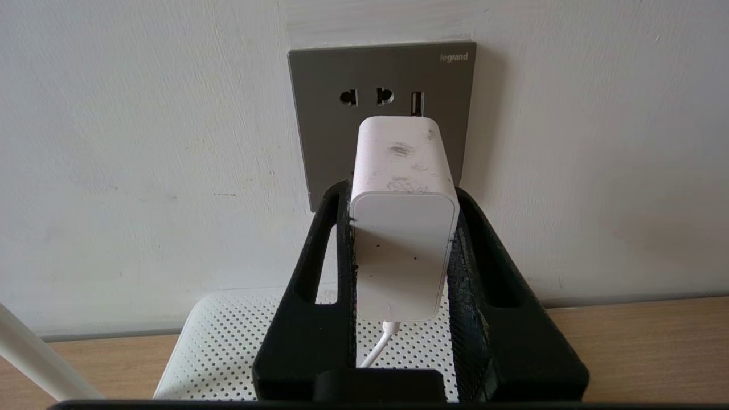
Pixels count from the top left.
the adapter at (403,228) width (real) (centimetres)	2.9
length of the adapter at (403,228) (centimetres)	7.1
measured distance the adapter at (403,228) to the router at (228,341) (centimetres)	16.2
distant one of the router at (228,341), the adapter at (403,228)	router
